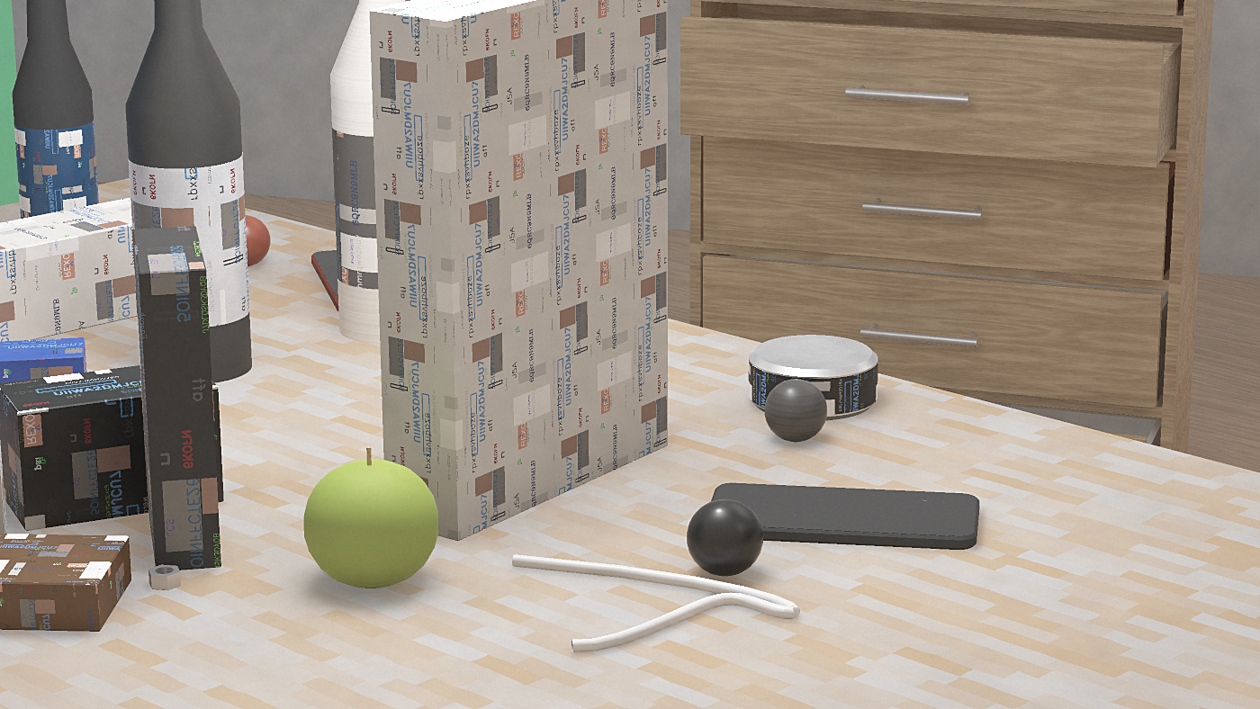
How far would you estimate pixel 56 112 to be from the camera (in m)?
2.14

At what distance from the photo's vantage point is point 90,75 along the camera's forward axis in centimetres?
516.0

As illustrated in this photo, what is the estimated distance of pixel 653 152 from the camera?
5.646ft

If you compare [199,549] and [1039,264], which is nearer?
[199,549]

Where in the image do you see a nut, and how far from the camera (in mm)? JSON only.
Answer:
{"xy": [164, 577], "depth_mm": 1559}

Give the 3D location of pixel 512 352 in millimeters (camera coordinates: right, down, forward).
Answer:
(-68, -1, 1641)

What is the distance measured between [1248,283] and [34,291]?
9.469 feet

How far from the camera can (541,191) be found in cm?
163.6

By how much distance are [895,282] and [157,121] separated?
170.0cm

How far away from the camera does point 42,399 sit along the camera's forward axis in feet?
5.41

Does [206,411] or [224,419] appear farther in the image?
[224,419]

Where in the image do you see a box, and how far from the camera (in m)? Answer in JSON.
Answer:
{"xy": [78, 447], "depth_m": 1.649}

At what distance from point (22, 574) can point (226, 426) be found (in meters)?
0.34

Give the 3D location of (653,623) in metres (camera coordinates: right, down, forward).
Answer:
(0.013, 0.142, 1.497)

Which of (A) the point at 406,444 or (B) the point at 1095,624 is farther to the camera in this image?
(A) the point at 406,444

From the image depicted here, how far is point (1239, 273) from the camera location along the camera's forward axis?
14.990 feet

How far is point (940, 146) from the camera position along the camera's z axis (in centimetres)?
327.6

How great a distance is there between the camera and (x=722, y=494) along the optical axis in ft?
5.51
